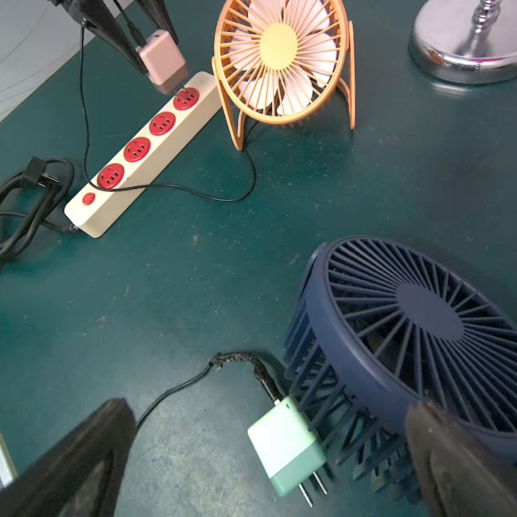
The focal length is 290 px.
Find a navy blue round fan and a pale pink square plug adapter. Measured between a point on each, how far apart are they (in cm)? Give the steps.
Navy blue round fan: at (428, 322), depth ≈ 16.2 cm
Pale pink square plug adapter: at (162, 62), depth ≈ 30.6 cm
Difference across the image ≈ 29.9 cm
Depth difference = 30.6 - 16.2 = 14.4 cm
Straight-line distance = √(difference across the image² + depth difference²) = √(29.9² + 14.4²) = 33.2 cm
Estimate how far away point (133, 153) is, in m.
0.363
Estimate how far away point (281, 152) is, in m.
0.356
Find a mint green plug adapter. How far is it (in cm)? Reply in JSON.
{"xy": [287, 447], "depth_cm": 20.4}
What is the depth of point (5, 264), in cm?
38.1
